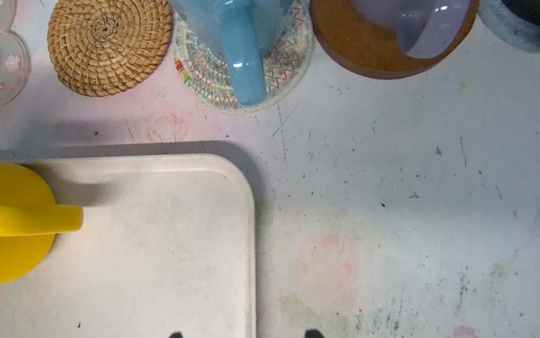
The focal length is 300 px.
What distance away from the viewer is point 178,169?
0.713ft

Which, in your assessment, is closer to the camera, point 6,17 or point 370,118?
point 370,118

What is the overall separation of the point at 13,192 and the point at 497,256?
0.305 m

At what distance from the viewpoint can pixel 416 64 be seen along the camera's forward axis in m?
0.213

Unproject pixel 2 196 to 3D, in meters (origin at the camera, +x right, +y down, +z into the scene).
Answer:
(-0.159, 0.015, 0.162)

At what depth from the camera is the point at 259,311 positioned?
0.202 metres

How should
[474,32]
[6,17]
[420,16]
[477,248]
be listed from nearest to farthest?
[420,16] → [477,248] → [474,32] → [6,17]

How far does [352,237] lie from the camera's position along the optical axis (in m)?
0.208

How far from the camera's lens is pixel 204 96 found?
0.223 metres

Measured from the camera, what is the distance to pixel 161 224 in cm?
21.2

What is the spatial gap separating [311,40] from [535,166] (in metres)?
0.163

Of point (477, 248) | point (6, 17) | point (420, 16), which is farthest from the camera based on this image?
point (6, 17)

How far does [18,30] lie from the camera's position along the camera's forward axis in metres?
0.245

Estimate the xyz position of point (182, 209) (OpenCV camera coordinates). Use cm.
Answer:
(-6.4, 2.7, 21.3)

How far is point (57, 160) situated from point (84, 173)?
0.022 meters

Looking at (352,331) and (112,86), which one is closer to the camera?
(352,331)

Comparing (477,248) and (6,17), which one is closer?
(477,248)

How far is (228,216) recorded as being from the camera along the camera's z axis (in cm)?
21.1

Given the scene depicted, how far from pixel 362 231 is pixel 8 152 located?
285mm

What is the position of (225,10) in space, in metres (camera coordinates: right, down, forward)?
(-0.021, -0.067, 0.135)

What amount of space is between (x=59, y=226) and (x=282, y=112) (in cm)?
15.9

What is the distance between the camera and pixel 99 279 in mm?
208

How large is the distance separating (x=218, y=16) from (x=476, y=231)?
196mm
